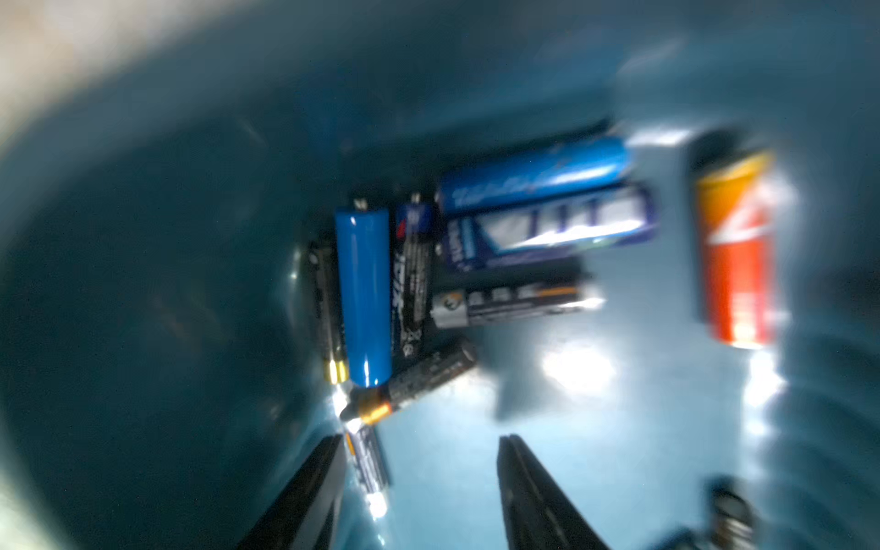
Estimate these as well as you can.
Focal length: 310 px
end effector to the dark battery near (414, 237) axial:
1 centimeter
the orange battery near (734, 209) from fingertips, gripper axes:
7 centimeters to the right, 7 centimeters up and 0 centimeters forward
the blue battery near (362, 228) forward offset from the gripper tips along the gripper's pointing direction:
1 centimeter
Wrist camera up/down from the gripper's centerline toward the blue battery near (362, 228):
up
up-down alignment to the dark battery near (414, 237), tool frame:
6 centimeters up
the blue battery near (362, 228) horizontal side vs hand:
left
